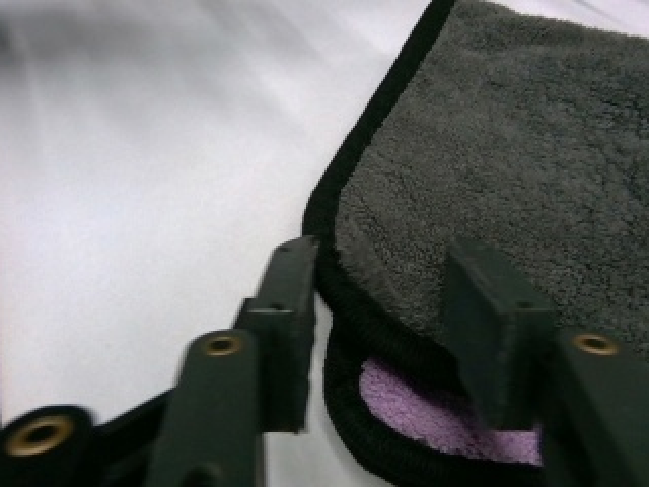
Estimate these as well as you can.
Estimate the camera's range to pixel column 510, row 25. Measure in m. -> Its depth is about 0.163 m.
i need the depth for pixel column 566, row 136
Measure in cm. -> Close to 13.7 cm.
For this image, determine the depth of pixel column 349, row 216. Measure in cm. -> It's 10.5 cm away.
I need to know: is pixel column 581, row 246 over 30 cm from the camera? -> no
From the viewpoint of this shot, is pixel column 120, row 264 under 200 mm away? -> yes
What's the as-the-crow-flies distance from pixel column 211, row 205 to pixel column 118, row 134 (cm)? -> Roughly 6.7 cm.
